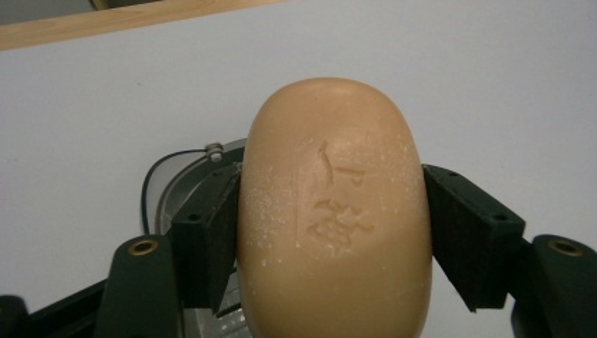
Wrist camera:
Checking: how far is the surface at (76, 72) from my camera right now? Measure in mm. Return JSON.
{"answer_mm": 255}
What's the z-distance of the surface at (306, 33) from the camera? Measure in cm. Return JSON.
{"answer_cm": 30.4}
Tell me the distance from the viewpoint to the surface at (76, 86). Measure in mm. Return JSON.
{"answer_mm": 246}
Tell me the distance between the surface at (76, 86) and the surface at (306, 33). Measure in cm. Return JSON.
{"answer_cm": 20.8}
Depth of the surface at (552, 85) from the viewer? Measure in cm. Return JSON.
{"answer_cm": 28.7}
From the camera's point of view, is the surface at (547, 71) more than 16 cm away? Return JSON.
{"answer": true}
